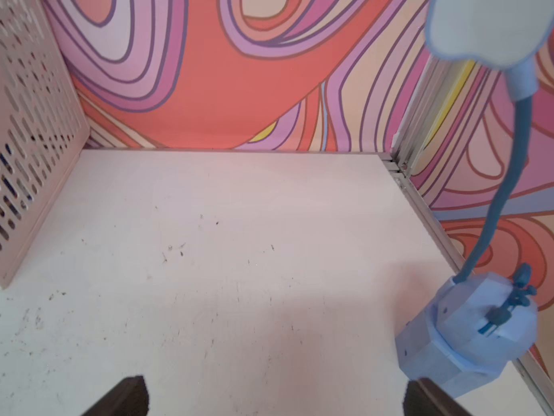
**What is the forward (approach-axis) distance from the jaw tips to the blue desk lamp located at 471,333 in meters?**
0.064

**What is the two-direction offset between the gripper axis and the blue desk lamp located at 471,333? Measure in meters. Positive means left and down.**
-0.117, 0.036

